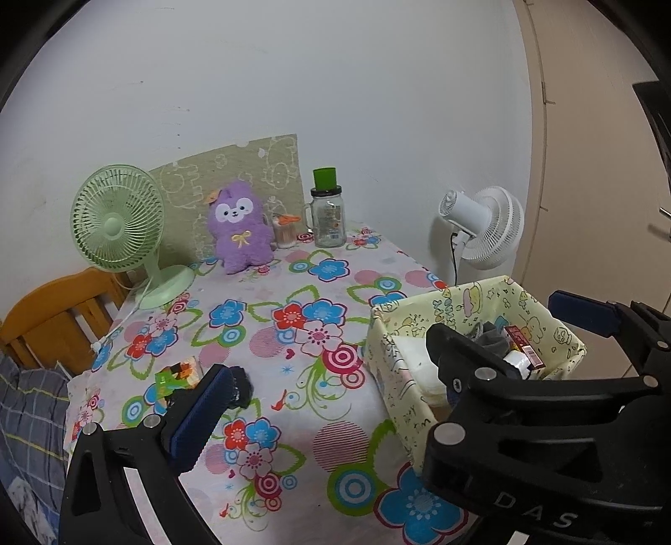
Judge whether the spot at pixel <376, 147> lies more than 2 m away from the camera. No.
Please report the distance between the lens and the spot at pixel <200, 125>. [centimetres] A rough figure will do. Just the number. 47
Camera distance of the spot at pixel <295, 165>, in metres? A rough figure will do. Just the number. 0.61
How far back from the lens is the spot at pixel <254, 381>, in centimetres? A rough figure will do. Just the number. 31
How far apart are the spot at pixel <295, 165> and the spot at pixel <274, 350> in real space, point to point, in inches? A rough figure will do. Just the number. 19
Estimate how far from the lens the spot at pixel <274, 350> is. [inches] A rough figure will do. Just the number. 14
